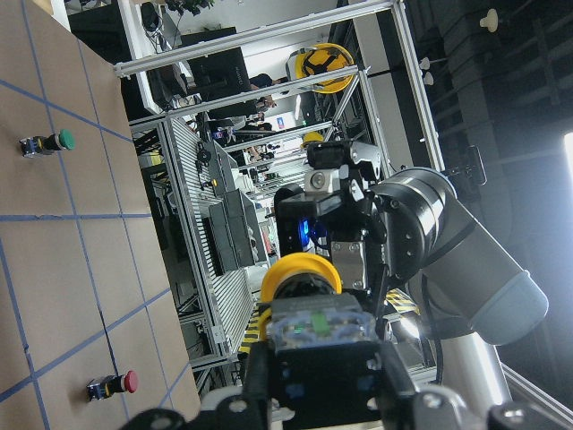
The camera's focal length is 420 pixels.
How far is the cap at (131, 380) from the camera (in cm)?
76.4
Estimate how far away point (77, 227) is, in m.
0.842
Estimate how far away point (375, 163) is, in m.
0.247
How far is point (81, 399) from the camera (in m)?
0.714
